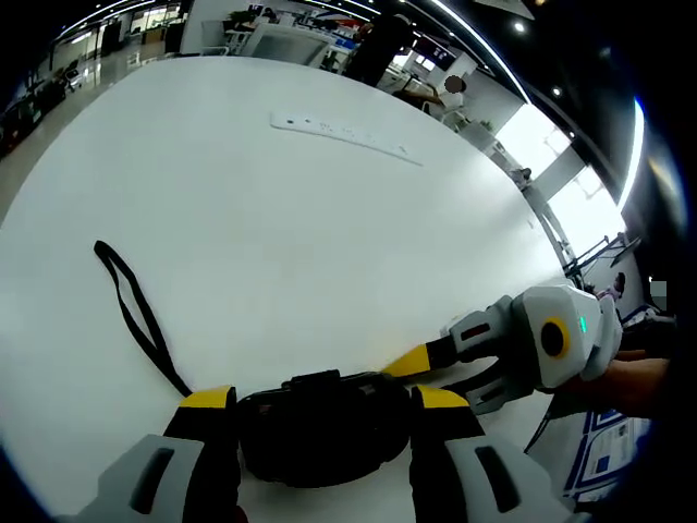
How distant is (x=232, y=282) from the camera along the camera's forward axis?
0.162 m

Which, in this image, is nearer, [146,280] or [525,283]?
[146,280]

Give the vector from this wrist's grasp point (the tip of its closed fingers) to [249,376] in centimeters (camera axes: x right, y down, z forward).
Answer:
(-6.0, 0.8, 2.2)

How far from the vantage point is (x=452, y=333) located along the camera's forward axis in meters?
0.157

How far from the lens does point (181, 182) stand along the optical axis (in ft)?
0.591

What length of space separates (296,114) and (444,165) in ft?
1.087

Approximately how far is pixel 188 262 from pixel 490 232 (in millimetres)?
474

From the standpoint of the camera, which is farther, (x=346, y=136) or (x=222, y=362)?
(x=346, y=136)

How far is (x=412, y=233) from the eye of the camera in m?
0.261

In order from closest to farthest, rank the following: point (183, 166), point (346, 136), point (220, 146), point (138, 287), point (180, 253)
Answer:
1. point (138, 287)
2. point (180, 253)
3. point (183, 166)
4. point (220, 146)
5. point (346, 136)

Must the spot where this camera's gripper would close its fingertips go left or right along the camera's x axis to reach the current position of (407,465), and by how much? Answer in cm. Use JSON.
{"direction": "right", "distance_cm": 5.9}

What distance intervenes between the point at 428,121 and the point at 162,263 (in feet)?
2.704

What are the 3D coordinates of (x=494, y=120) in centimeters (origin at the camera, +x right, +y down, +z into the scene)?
(354.3, -345.2, 323.2)

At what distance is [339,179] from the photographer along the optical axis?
0.257 meters

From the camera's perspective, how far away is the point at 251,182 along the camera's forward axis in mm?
209

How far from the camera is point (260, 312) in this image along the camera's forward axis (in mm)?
160

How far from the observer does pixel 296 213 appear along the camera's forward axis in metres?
0.212

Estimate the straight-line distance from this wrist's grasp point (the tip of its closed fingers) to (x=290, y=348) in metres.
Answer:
0.054

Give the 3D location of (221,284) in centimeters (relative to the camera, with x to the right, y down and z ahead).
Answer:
(-8.4, 0.6, 15.8)

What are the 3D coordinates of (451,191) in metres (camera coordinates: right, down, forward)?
(0.220, -0.161, 0.369)

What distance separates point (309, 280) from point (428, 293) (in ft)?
0.418

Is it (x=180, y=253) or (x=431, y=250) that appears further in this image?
(x=431, y=250)

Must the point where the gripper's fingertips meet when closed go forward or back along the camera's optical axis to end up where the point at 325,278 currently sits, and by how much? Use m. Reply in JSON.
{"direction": "forward", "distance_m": 0.076}

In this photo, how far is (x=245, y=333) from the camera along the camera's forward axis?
150 mm

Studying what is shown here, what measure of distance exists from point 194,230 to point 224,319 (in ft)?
0.271

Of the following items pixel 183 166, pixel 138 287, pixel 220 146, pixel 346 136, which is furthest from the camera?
pixel 346 136

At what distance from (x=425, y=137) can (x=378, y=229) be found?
41.9 centimetres
